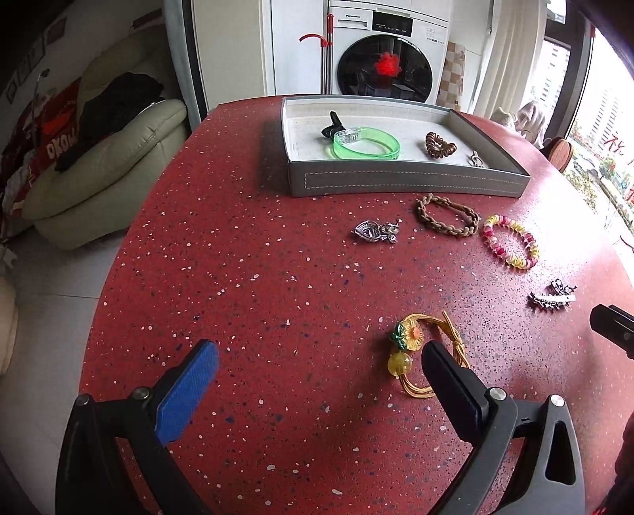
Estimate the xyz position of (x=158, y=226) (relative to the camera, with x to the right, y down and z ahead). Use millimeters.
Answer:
(-155, -43, 195)

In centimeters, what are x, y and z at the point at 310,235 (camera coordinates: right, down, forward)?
(-0.7, -2.6, 18.2)

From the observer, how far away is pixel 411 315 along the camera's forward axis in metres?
0.143

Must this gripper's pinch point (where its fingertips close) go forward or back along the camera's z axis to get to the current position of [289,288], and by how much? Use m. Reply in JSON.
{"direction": "forward", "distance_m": 0.026}

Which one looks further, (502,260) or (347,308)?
(502,260)

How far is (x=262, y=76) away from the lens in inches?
27.70

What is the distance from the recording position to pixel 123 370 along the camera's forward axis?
0.119 meters

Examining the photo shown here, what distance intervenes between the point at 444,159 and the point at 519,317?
0.208 m

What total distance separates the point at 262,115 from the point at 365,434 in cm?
43.6

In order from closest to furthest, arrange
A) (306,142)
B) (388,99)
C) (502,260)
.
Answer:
1. (502,260)
2. (306,142)
3. (388,99)

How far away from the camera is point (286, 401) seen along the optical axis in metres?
0.117

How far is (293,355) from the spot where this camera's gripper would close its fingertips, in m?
0.020

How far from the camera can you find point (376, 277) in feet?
0.529

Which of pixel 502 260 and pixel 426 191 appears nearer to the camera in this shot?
pixel 502 260

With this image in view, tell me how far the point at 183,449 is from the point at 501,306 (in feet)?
0.768

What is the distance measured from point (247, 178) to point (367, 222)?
13.2 centimetres

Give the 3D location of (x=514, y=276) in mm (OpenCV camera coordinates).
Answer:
(168, 4, 162)

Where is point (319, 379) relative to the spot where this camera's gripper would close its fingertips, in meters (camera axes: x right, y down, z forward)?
(0.000, 0.024, -0.006)

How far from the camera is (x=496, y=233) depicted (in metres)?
0.189

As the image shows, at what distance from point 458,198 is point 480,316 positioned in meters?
0.132

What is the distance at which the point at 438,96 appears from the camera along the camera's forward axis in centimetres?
100.2

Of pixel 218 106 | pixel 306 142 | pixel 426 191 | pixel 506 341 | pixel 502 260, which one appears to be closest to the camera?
pixel 506 341

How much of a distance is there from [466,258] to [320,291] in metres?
0.121

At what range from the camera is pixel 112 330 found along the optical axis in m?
0.135

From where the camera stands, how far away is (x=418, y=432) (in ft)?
0.343

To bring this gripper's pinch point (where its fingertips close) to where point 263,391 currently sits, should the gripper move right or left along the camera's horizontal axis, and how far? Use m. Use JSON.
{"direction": "left", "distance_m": 0.031}

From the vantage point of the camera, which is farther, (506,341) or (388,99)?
(388,99)
